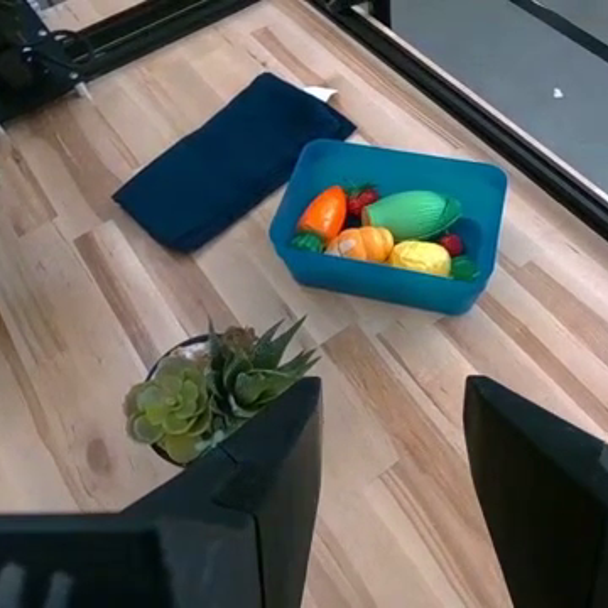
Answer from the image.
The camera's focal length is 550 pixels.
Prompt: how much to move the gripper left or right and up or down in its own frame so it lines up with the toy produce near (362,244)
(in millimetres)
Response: 1 left, 59 down

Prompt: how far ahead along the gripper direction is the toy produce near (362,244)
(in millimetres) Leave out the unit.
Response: 358

